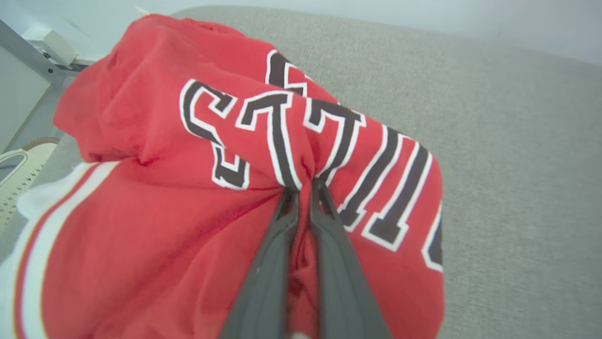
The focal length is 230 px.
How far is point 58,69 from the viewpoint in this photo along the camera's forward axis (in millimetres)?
616

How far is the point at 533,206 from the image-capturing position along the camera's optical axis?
0.149 metres

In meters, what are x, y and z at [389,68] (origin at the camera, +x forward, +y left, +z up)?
(0.204, -0.080, 0.099)

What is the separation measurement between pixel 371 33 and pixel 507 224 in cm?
21.1

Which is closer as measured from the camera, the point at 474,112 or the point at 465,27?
the point at 474,112

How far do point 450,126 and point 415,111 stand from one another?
0.094ft

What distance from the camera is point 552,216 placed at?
14.6 centimetres

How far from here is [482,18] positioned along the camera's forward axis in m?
0.330

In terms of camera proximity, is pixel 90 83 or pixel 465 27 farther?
pixel 465 27

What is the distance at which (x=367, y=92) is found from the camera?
19.0 centimetres

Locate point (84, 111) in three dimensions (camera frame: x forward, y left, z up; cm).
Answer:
(14.2, 14.4, 4.4)

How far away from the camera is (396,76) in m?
0.199

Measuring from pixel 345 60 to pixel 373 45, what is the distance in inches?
1.55

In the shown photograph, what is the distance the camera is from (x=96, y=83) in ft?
0.476

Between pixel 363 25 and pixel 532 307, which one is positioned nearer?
pixel 532 307

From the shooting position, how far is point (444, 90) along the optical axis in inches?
7.59

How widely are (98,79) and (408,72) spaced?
0.240 m
